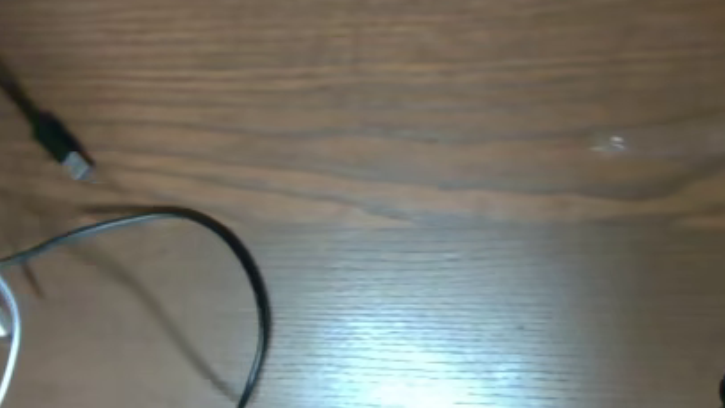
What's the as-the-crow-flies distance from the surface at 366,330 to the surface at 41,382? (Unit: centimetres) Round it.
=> 24 cm
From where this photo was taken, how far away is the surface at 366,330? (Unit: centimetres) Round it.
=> 35 cm
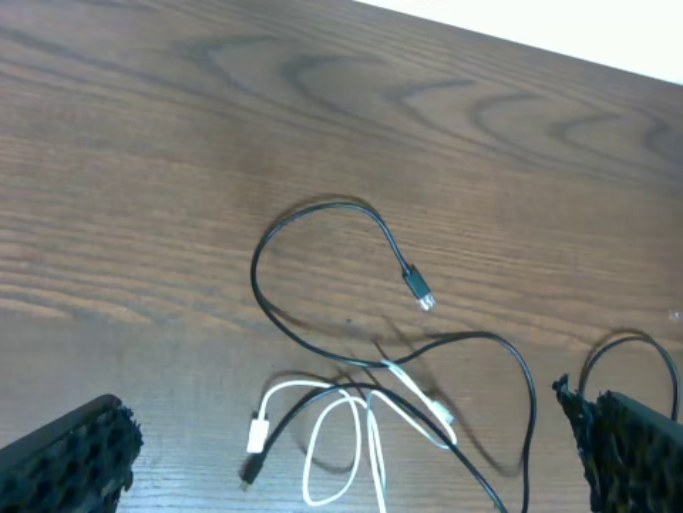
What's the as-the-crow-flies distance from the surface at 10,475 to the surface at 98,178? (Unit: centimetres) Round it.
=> 38 cm
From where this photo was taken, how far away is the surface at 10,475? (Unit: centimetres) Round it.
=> 7 cm
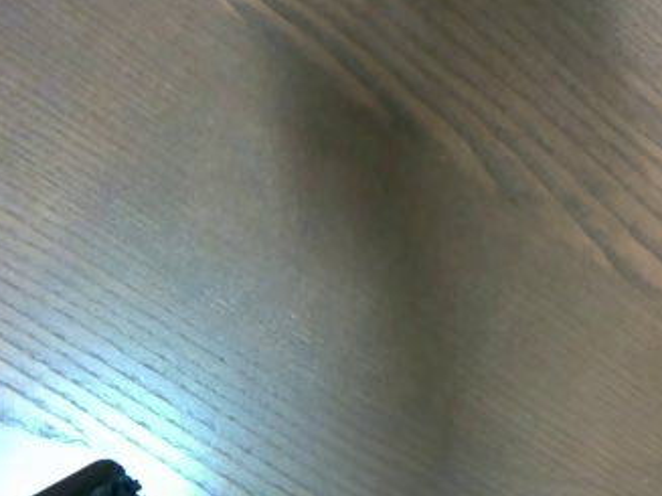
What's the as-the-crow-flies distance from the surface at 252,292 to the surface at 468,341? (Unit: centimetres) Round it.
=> 10 cm
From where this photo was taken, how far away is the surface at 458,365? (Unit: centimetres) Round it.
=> 30 cm
